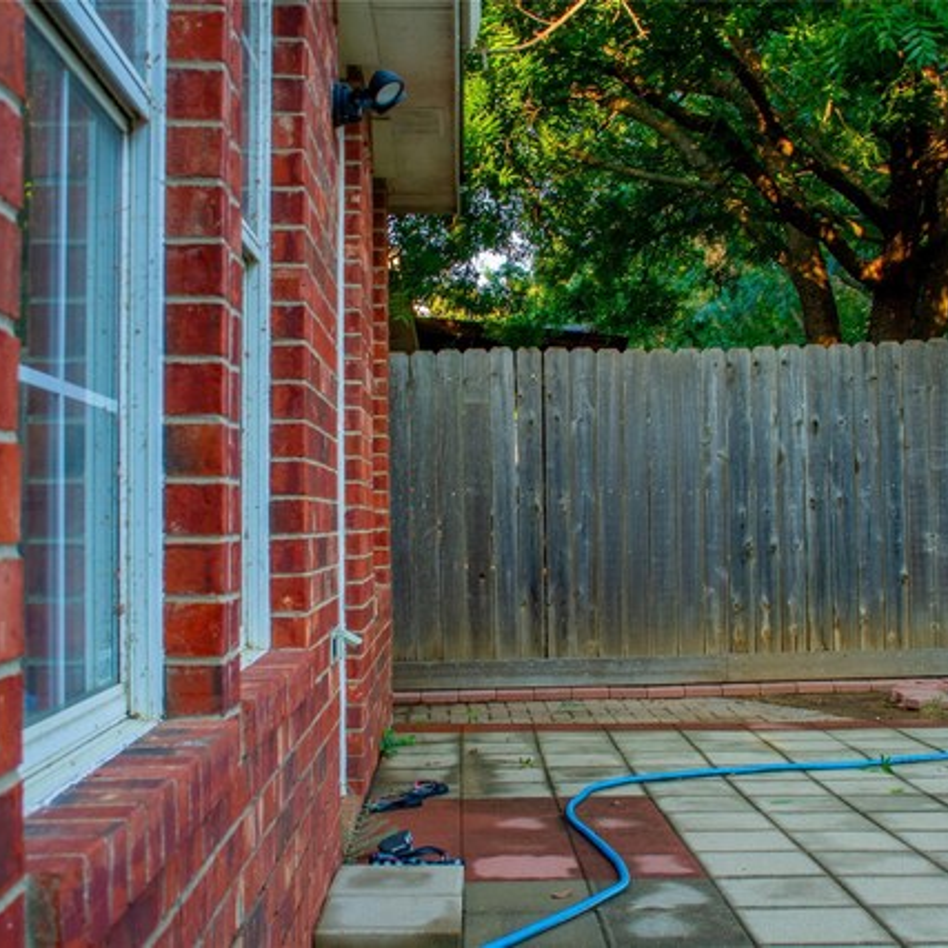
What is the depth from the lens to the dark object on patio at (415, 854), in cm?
406.2
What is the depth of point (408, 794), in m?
4.908
